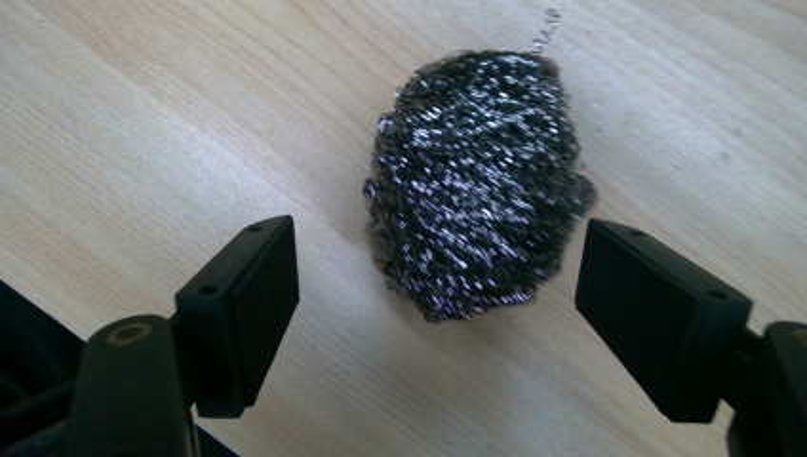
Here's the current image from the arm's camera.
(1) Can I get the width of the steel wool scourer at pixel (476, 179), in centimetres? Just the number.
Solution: 4.9
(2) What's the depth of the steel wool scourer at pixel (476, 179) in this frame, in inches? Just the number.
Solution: 3.5
